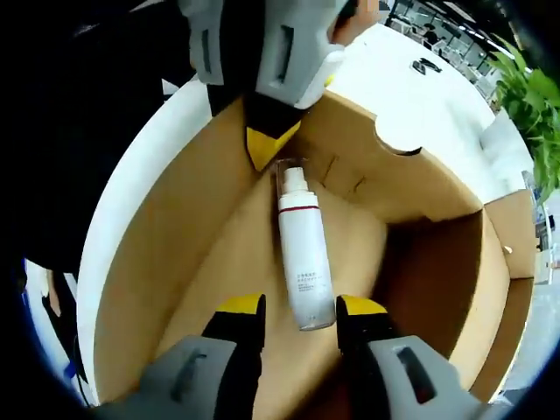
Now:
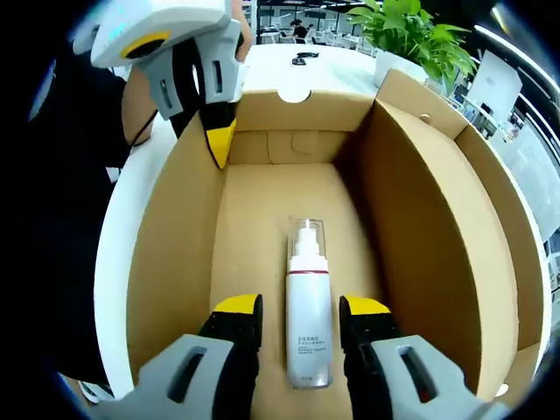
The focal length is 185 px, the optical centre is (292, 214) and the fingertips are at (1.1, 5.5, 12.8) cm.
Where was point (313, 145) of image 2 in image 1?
[379, 200]
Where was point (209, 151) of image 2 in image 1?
[245, 150]
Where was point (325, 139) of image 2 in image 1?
[395, 202]
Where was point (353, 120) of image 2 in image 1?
[442, 211]
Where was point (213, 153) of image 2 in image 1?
[249, 154]
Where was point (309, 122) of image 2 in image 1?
[393, 179]
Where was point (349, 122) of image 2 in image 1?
[436, 209]
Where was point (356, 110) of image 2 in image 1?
[453, 206]
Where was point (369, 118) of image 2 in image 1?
[459, 221]
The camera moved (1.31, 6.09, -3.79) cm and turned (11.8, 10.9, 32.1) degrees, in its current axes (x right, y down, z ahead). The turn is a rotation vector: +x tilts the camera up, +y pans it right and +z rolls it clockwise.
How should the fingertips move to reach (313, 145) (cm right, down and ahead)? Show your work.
Match in image 1: (379, 200)
Lens distortion: small
Corrected for the turn = (379, 200) rotated by (-11.8, -10.9, -32.1) degrees = (331, 204)
Shift in y = 204 − 145 = 59 px
Pixels from centre = 204 − 214 = -10 px
Depth = (focal length × move down − pixels from centre × move ahead) ÷ shift = (185 × 6.09 − (-10) × (-3.79)) ÷ 59 = (1126.65 − 37.9) ÷ 59 = 1088.75 ÷ 59 = 18.5 cm
Right of the camera ≈ 2.2 cm
Down from the camera ≈ -7.2 cm
Offset = (right, down, depth) − fingertips = (2.2, -7.2, 18.5) − (1.1, 5.5, 12.8) = (1.1, -12.7, 5.7) cm
Between the fingers? no
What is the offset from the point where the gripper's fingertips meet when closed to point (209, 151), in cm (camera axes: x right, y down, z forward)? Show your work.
Match in image 1: (245, 150)
Lens distortion: too large to triangulate
Depth by eye ≈ 14.0 cm
Right of the camera ≈ -7.1 cm
Down from the camera ≈ -5.3 cm
Offset = (right, down, depth) − fingertips = (-7.1, -5.3, 14.0) − (1.1, 5.5, 12.8) = (-8.2, -10.8, 1.2) cm
Between the fingers? no
